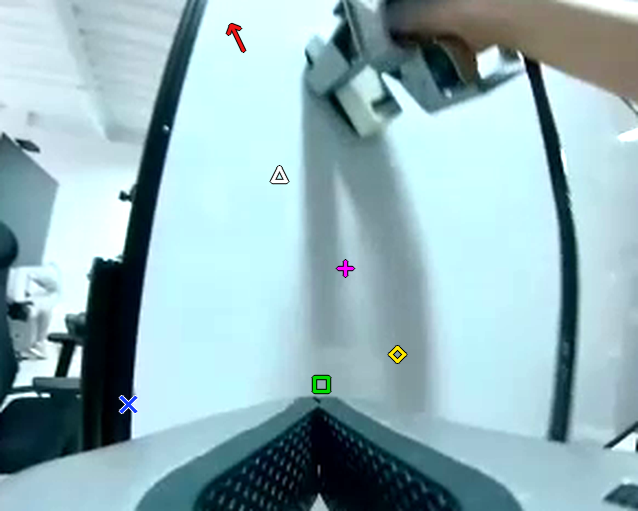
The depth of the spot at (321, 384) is 11.9 inches.
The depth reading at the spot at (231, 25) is 11.3 inches.
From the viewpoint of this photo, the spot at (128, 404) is 9.2 inches away.
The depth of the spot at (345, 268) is 12.4 inches.
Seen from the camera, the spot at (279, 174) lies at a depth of 11.7 inches.
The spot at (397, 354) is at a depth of 13.0 inches.
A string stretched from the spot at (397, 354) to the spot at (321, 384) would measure 3.4 inches.
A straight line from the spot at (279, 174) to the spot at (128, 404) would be 9.3 inches long.
